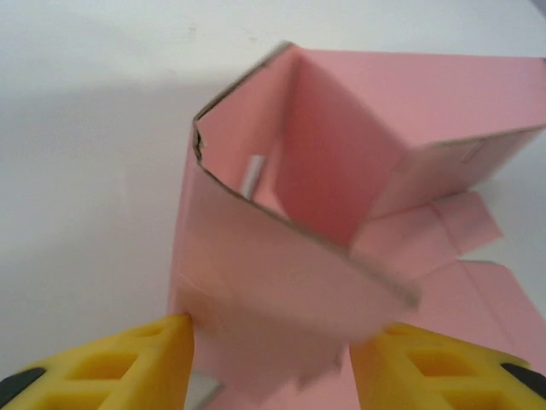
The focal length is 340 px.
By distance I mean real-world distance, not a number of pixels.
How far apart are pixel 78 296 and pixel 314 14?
0.807ft

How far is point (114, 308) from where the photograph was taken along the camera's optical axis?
12.4cm

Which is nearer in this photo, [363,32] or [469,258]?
[469,258]

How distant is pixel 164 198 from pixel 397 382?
0.118 meters

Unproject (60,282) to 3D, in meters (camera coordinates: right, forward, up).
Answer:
(-0.076, 0.121, -0.028)

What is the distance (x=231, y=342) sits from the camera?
8.9 cm

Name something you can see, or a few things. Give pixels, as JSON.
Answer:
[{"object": "paper box", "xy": [324, 154]}, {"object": "small white strip", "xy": [253, 175]}]

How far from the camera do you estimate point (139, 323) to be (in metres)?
0.125

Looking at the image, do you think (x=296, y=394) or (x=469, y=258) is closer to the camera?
(x=296, y=394)

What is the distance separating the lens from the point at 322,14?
0.846ft

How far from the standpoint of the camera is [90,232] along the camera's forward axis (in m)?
0.131

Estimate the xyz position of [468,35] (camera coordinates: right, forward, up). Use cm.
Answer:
(20.9, 34.7, 17.8)

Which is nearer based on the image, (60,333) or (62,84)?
(60,333)

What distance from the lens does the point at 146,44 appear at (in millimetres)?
181

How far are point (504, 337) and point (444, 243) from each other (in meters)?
0.061

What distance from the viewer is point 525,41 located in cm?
40.3

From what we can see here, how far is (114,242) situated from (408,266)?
150 millimetres

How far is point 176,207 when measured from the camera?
14.9cm
